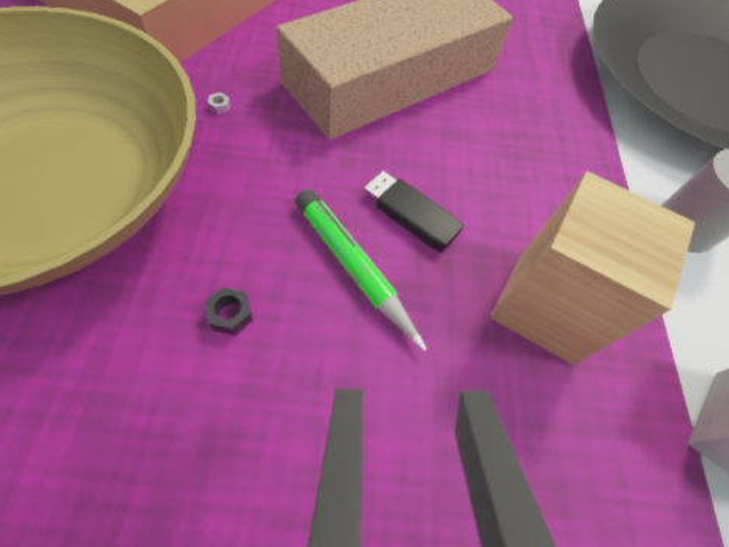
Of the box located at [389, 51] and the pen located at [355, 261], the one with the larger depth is the box.
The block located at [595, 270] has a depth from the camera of 5 inches.
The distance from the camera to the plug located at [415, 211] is 8 inches.
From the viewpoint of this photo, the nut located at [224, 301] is 7 inches away.
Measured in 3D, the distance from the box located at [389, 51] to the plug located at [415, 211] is 3 inches.
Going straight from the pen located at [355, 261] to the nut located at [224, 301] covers 2 inches.
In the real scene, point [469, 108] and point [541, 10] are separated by 5 inches, point to point.
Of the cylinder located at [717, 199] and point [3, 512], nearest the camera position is point [3, 512].
